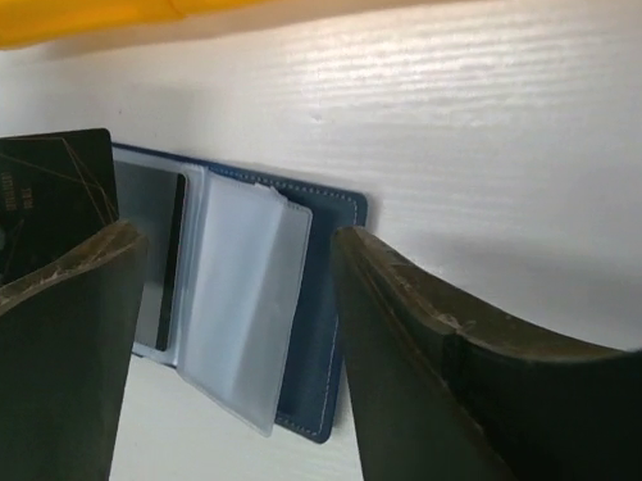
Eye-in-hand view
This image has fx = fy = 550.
Q1. How far left or right should I steer the arm to line up with the dark card, in cm?
A1. 7.6 centimeters to the left

Q2. How far does the hand have to reach forward to get level with the dark card, in cm?
A2. roughly 4.6 centimeters

